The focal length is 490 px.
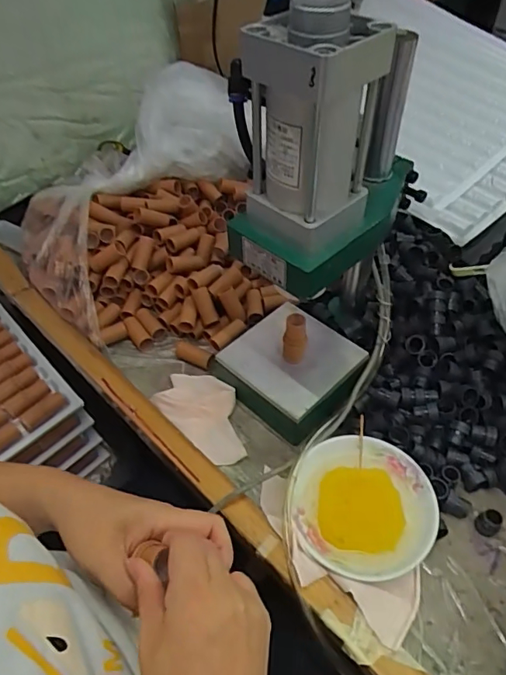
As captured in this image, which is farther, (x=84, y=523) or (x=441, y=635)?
(x=441, y=635)

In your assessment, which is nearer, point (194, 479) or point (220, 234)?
point (194, 479)

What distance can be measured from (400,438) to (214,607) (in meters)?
0.307

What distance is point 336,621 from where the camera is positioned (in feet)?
1.303

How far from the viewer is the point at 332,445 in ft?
1.621

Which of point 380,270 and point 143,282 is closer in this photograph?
point 380,270

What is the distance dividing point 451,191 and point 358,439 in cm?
37.7

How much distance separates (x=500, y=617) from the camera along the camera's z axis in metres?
0.415

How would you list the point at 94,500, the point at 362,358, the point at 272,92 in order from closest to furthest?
the point at 272,92 → the point at 94,500 → the point at 362,358

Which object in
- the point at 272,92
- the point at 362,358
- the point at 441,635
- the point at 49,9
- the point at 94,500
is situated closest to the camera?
the point at 272,92

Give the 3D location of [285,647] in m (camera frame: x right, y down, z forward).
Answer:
(0.031, 0.291, 0.459)

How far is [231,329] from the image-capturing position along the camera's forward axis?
1.955 ft

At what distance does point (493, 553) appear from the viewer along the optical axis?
44.8 centimetres

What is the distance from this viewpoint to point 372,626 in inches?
15.39

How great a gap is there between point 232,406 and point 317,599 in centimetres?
21.3

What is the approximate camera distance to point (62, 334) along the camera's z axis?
2.016 feet

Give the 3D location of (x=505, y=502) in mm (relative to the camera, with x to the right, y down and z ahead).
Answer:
(246, 161, 477)

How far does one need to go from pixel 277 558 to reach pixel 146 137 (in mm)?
583

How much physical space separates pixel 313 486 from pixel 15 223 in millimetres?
584

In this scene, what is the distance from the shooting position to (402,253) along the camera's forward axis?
2.013 ft

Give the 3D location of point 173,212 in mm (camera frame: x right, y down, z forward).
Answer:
(-114, -178, 701)

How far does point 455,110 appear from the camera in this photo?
0.720 meters
